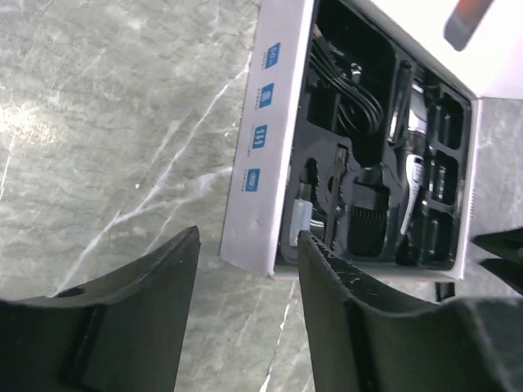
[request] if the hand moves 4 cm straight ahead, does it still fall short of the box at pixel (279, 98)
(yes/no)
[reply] Yes
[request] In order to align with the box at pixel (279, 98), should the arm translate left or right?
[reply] right
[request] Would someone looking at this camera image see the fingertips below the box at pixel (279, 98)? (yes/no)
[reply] Yes
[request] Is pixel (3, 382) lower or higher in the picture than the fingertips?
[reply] Lower
